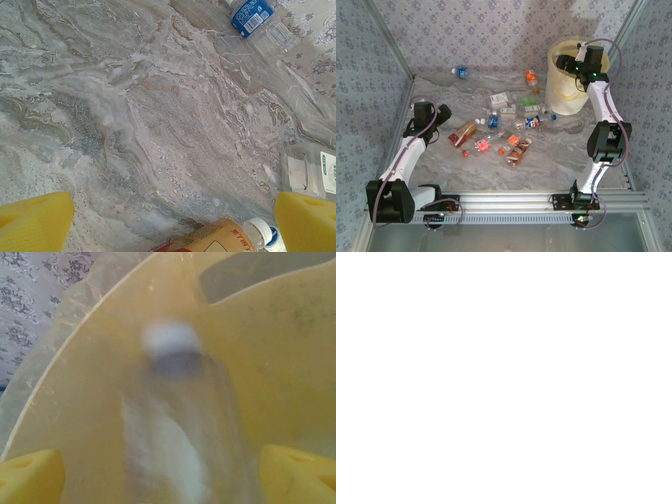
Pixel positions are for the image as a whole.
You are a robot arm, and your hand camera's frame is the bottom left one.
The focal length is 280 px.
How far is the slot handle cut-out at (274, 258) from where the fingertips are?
13.6 cm away.

